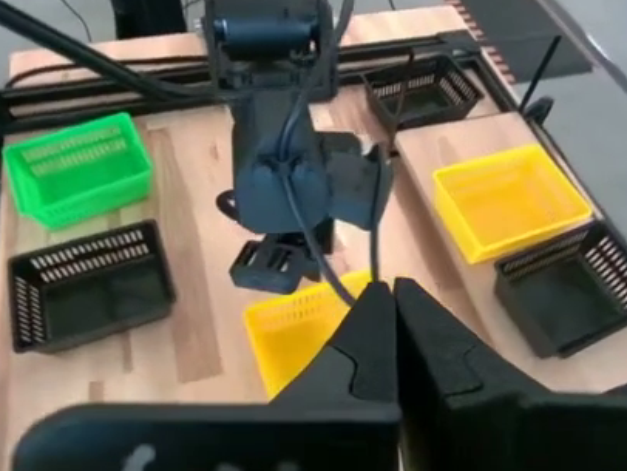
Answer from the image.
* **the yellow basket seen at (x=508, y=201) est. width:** 16.4 cm
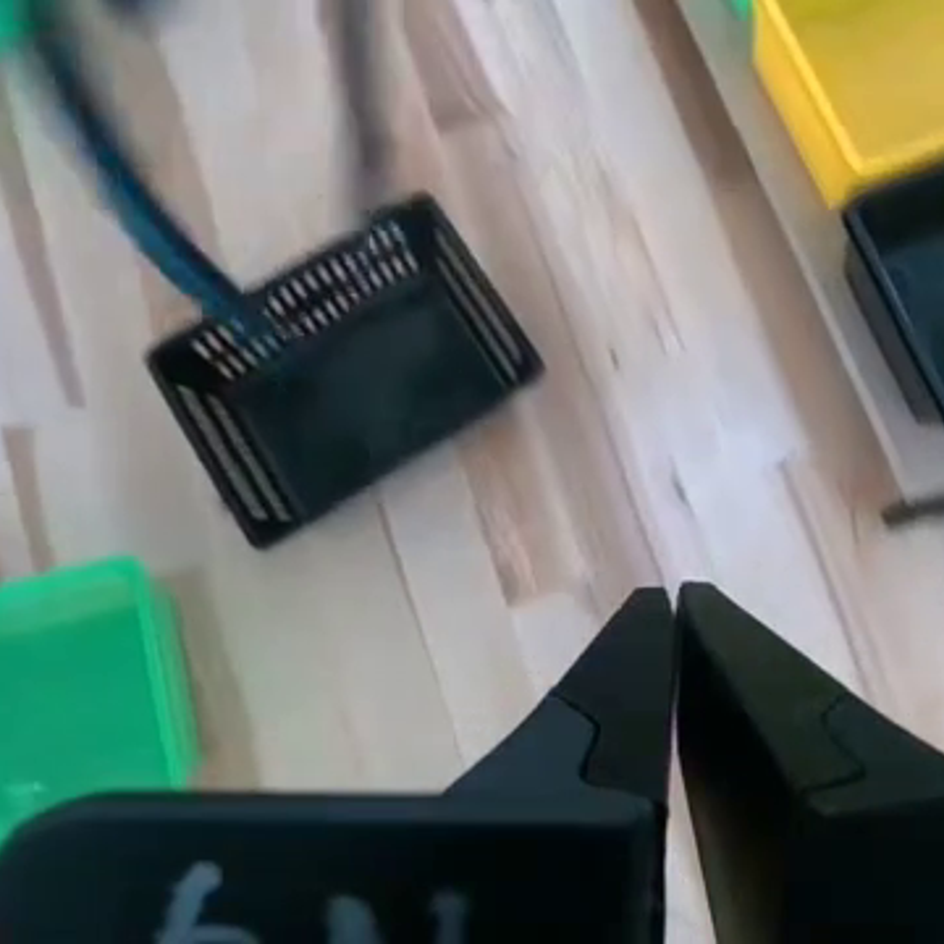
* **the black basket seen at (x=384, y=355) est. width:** 10.7 cm
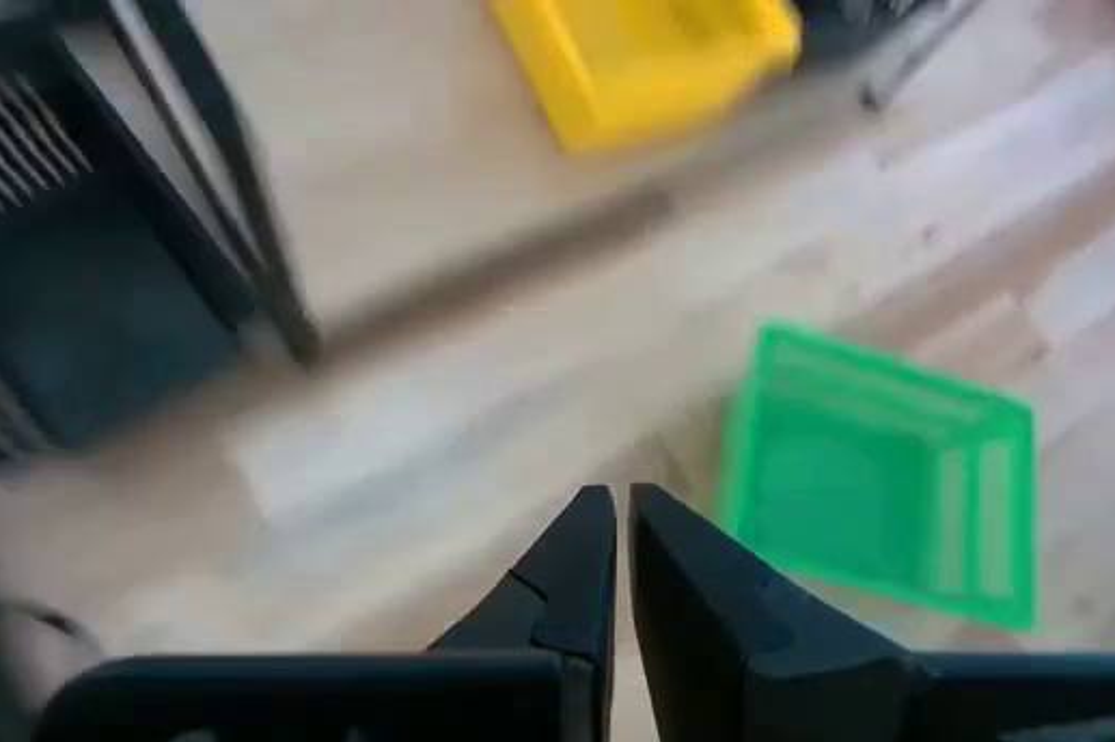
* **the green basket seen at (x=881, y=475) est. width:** 15.2 cm
